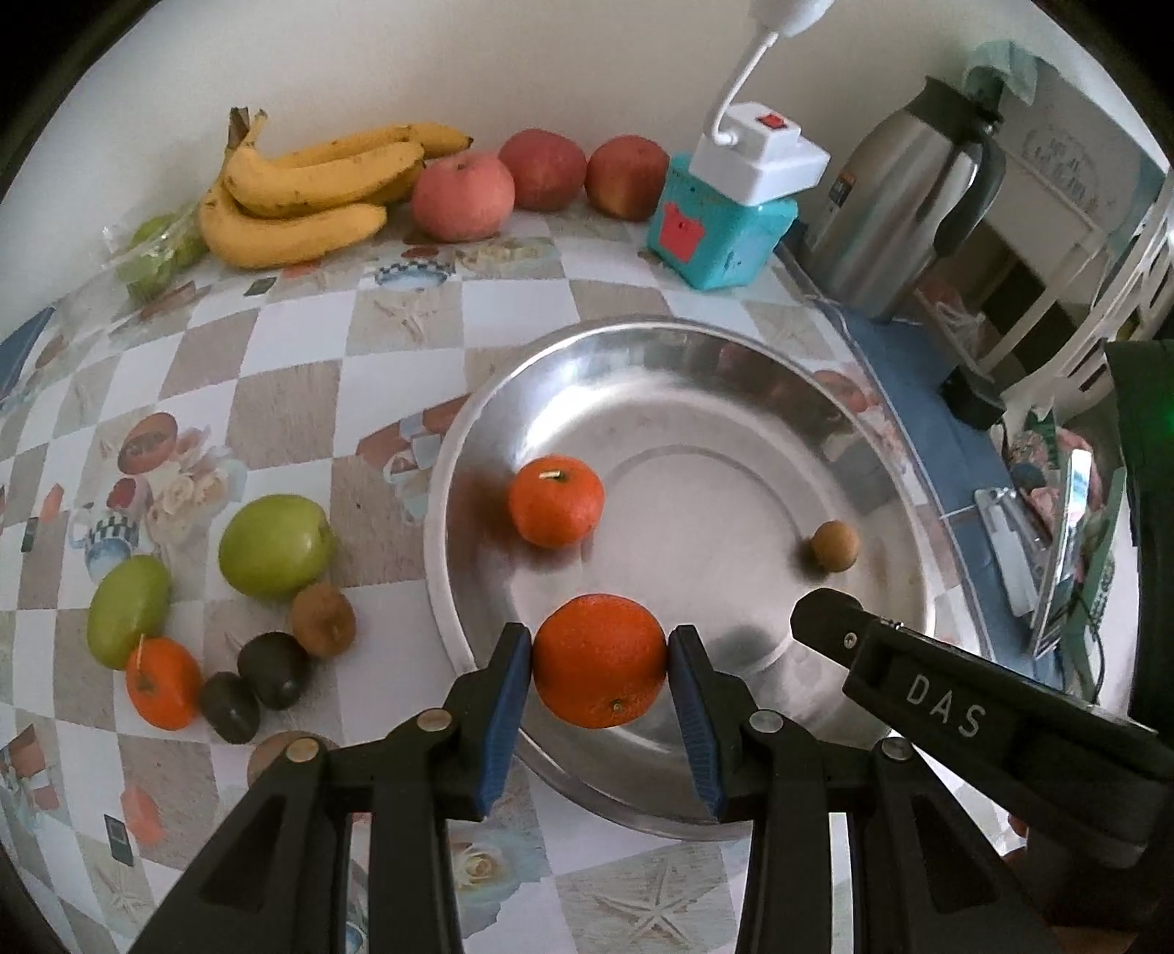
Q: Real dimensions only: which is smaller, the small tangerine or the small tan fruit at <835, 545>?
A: The small tan fruit.
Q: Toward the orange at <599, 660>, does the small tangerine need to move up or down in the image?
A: Down.
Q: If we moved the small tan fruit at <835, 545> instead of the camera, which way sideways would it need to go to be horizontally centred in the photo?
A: Left.
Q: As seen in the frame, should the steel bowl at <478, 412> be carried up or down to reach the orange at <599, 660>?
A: Down.
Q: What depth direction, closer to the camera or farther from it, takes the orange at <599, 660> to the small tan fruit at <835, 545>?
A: Farther.
